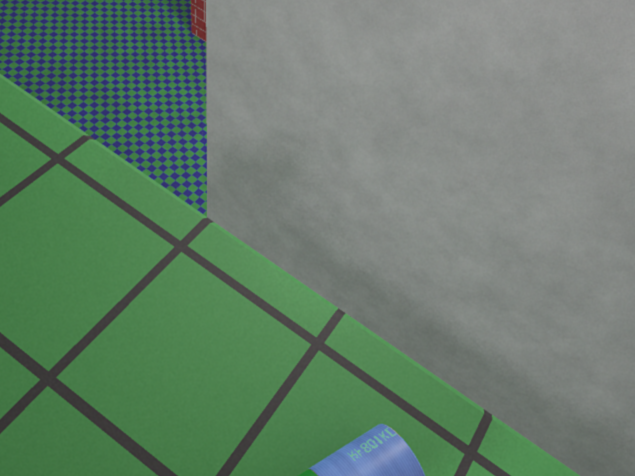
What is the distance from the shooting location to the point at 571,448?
2.623 ft

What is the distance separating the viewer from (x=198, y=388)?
13.0 cm

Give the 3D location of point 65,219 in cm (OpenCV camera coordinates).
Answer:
(-6.9, -0.5, 14.7)

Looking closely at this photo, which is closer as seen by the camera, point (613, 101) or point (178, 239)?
point (178, 239)

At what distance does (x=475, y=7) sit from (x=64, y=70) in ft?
3.551

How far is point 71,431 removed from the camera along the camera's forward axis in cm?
12.1

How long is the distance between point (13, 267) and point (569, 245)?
518 mm

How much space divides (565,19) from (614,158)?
4.90 inches

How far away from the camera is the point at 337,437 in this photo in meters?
0.130

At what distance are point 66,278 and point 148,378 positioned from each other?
0.113 feet

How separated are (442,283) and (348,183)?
0.585 feet

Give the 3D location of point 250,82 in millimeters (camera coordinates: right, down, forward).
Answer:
(-79, -184, 644)

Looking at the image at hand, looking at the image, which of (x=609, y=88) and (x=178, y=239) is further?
(x=609, y=88)

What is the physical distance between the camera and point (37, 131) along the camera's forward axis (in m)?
0.160

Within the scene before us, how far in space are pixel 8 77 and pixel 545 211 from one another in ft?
3.833

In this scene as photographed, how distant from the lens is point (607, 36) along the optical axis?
1.280ft

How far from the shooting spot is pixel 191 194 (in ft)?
3.675

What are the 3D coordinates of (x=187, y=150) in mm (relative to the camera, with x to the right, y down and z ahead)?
(-281, -189, 1176)

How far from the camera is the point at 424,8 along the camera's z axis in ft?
1.491

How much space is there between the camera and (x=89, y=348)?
13.1cm
